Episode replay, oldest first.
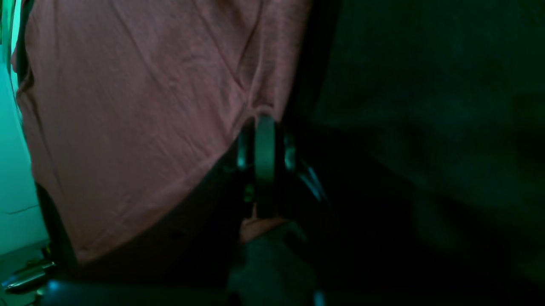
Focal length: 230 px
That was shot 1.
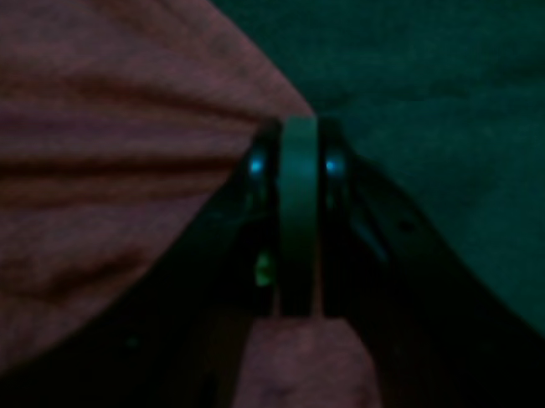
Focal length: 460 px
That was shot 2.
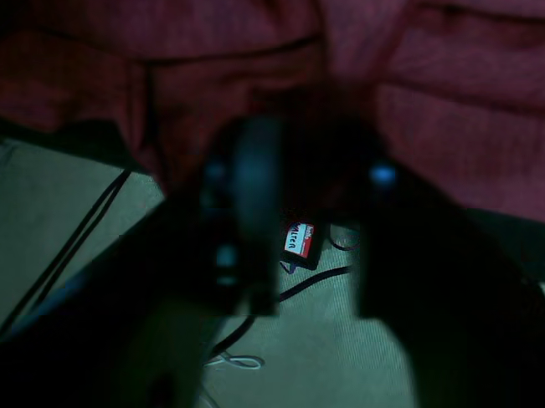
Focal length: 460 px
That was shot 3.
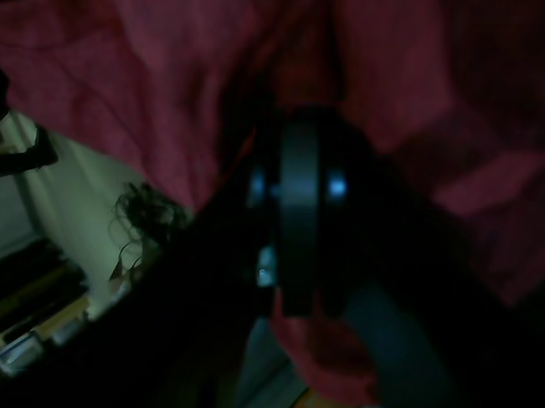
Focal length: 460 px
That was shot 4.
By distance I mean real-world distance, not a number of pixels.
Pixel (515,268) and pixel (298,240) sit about 52mm from each other.
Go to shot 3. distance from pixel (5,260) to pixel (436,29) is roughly 1348mm
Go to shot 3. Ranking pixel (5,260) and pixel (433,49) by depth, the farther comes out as pixel (5,260).
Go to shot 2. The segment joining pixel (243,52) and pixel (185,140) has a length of 28mm.
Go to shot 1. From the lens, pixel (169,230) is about 58mm away.
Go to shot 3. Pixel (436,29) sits 99mm from the camera.
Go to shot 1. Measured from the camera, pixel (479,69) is 79mm away.
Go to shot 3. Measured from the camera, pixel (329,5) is 95mm away.
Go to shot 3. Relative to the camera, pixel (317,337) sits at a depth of 1109mm.
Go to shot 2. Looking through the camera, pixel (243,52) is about 120mm away.
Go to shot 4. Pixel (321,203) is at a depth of 88mm.
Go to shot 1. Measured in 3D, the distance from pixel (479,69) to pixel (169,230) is 110mm.
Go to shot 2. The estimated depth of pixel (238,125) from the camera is 120mm.
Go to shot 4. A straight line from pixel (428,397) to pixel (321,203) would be 40mm long.
